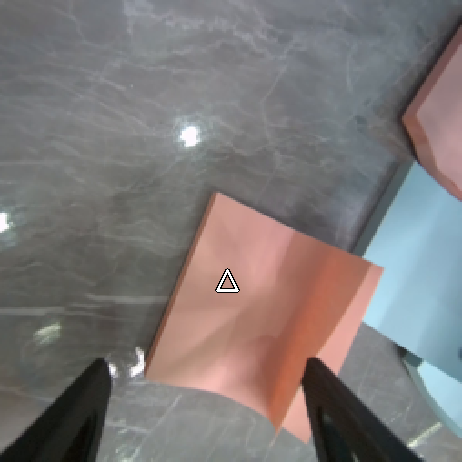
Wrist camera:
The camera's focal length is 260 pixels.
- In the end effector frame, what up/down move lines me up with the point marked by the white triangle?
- Up 2.0 cm
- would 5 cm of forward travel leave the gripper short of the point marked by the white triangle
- No
